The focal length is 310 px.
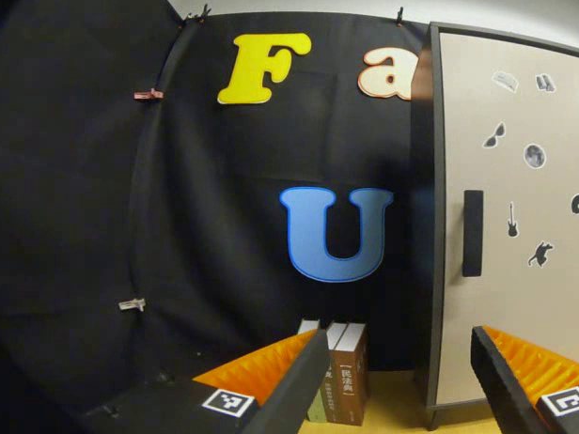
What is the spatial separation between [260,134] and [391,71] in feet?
1.657

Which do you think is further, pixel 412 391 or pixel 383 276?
pixel 383 276

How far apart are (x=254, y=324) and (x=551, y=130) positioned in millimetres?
961

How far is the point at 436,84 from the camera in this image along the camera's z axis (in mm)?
418

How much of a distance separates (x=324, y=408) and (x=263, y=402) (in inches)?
22.99

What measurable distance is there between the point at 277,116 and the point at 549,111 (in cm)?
73.3

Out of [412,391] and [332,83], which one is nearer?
[412,391]

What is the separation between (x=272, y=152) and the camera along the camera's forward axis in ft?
2.879

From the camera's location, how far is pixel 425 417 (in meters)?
0.498

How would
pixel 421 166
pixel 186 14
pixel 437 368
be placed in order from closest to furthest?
pixel 437 368, pixel 421 166, pixel 186 14

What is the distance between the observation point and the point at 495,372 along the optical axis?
83mm

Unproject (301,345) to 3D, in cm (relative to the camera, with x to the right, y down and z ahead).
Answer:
(0.1, 7.2, 13.9)

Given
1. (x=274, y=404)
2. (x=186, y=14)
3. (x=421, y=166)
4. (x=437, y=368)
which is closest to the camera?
(x=274, y=404)

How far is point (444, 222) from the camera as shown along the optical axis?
0.418m

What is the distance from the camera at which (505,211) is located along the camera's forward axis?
389mm

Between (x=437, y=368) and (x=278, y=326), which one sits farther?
(x=278, y=326)

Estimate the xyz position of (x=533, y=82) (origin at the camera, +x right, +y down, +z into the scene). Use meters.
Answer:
(0.428, -0.287, 0.362)

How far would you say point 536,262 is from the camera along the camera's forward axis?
373 mm

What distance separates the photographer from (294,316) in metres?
0.891

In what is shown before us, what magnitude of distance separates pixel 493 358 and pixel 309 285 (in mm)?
816

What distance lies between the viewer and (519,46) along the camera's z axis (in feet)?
1.206

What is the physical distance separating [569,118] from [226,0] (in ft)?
4.260

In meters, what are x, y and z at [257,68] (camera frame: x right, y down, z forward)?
(-0.141, -0.522, 0.859)
